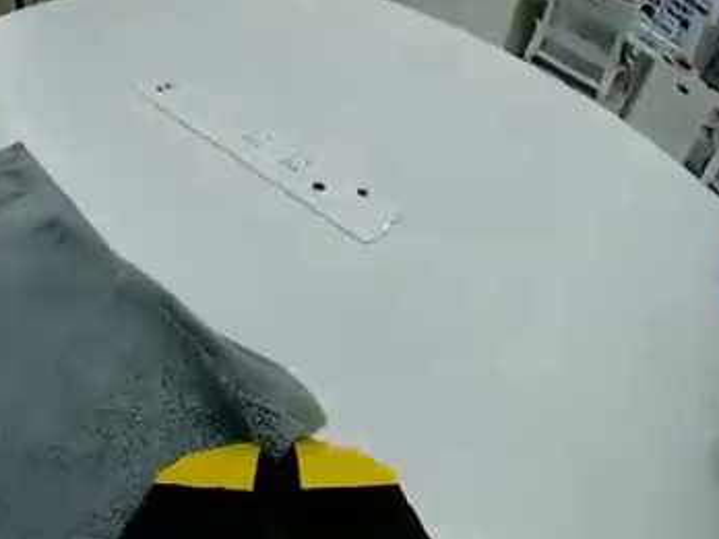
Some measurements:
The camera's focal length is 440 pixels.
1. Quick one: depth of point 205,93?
38.2 cm
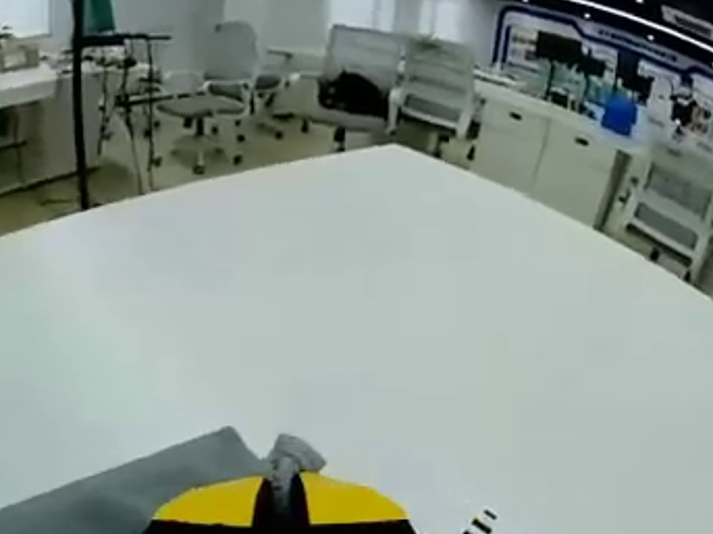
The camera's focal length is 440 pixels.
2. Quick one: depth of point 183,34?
383.8 cm
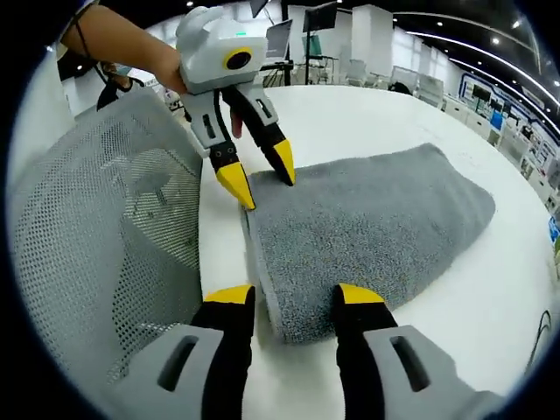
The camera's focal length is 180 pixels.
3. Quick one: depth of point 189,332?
5.2 cm
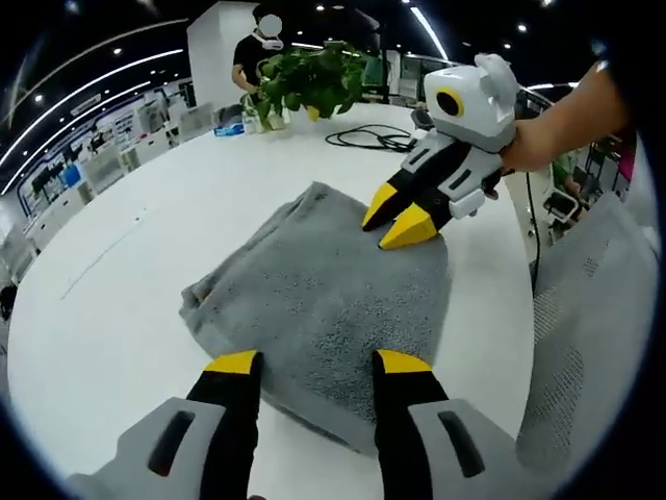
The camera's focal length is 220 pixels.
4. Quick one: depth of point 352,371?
11.1 cm
